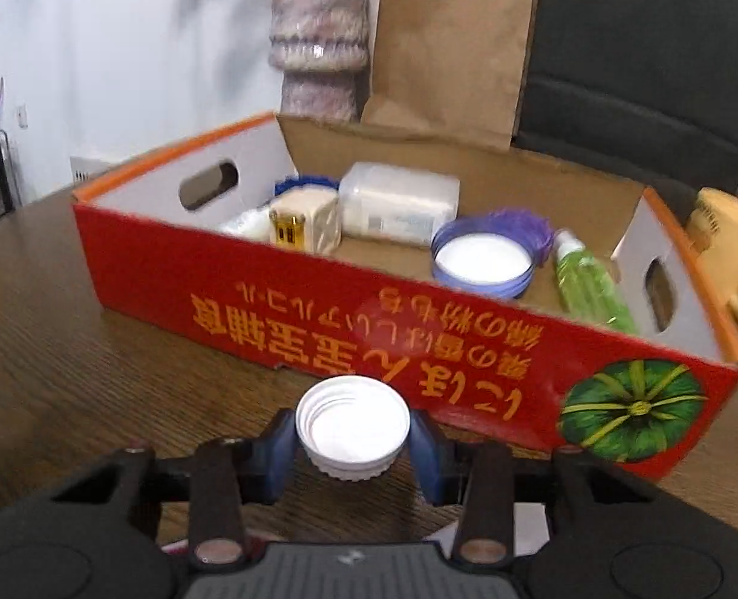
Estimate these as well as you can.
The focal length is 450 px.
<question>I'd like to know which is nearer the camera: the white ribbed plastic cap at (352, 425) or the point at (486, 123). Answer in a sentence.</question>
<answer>Of the white ribbed plastic cap at (352, 425) and the point at (486, 123), the one in front from the camera's view is the white ribbed plastic cap at (352, 425).</answer>
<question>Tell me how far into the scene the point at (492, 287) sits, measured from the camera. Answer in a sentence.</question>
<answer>The distance from the camera to the point at (492, 287) is 25.5 cm.</answer>
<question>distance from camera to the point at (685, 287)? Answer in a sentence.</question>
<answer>From the viewpoint of this photo, the point at (685, 287) is 19.6 cm away.</answer>
